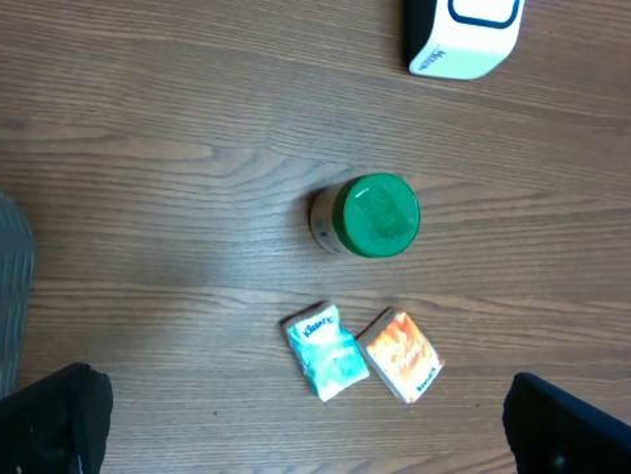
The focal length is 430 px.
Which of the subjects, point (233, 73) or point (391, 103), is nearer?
point (233, 73)

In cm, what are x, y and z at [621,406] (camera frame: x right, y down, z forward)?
(36.5, 20.2, 51.5)

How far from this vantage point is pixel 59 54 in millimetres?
337

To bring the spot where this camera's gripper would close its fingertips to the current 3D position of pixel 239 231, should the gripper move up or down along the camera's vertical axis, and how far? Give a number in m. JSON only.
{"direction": "up", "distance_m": 0.039}

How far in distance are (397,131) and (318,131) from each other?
8.3cm

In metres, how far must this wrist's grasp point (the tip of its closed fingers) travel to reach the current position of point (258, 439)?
0.328

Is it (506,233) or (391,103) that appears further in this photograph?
(506,233)

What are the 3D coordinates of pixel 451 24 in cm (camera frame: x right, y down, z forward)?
(11.8, -18.4, 37.3)

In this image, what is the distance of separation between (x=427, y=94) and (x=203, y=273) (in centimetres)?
28.5

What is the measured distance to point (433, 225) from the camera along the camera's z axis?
439 millimetres

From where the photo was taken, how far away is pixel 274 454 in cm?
38.8

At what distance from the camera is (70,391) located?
8.2 centimetres

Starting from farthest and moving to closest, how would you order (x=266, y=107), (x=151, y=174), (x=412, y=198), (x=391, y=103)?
(x=391, y=103)
(x=266, y=107)
(x=151, y=174)
(x=412, y=198)

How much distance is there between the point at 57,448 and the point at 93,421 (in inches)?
0.58

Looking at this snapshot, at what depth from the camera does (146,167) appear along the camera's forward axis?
1.169ft

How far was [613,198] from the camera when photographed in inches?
20.24

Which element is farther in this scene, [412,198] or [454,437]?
[454,437]

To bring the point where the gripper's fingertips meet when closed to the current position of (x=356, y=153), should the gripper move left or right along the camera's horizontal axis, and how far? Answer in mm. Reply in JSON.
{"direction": "right", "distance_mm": 44}

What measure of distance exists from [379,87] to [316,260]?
0.181 meters

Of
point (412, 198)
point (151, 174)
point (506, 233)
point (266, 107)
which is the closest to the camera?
point (412, 198)

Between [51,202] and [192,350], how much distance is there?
16.8 cm

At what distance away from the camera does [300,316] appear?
396 mm

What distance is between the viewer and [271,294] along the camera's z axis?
0.388m

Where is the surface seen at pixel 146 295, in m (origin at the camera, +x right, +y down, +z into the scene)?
(-0.143, 0.049, 0.356)

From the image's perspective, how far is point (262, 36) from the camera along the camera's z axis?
387mm

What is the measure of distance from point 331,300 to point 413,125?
0.193 meters

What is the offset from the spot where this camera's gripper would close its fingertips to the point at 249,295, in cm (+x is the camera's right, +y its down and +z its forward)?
(-5.6, 1.9, 28.7)
